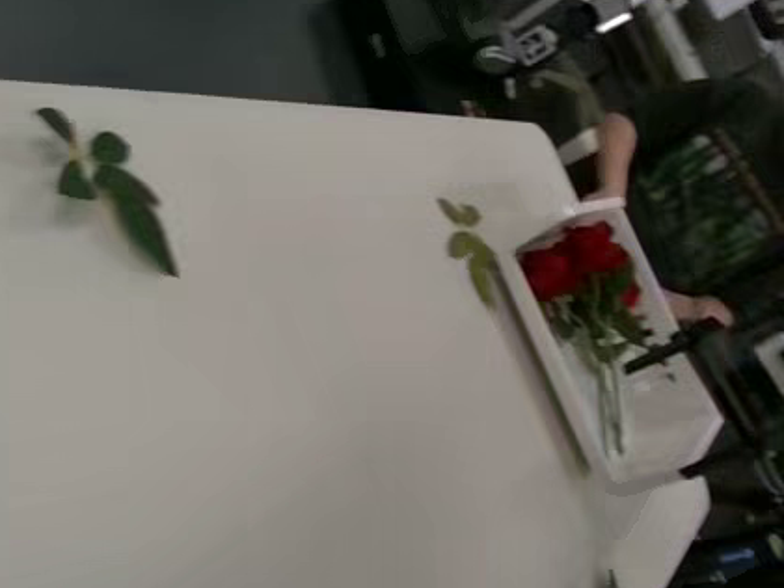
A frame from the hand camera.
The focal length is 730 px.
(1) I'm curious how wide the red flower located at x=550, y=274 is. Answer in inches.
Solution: 2.3in.
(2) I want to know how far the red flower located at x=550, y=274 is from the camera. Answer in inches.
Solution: 37.3in.
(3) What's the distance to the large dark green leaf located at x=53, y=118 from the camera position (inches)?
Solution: 20.5in.
